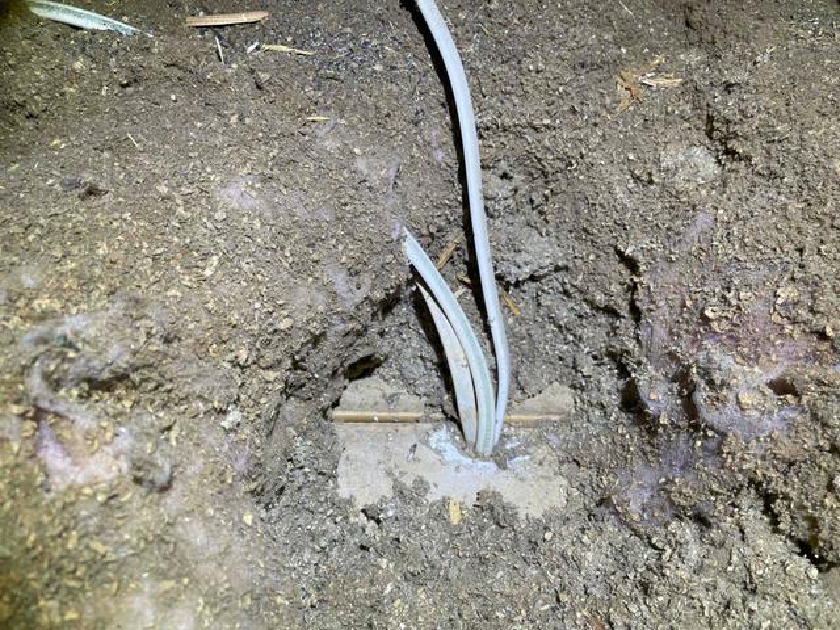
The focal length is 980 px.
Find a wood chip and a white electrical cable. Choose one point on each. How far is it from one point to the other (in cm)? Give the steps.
Wood chip: pixel (227, 19), depth ≈ 50.1 cm
White electrical cable: pixel (463, 337), depth ≈ 53.8 cm
Gap in the image plane ≈ 20.5 cm
Depth gap = 53.8 − 50.1 = 3.7 cm
Distance = √(gap in the image plane² + depth gap²) = √(20.5² + 3.7²) = 20.8 cm
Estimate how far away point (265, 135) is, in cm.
48.6
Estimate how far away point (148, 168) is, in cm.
46.5
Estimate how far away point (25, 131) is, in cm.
47.4
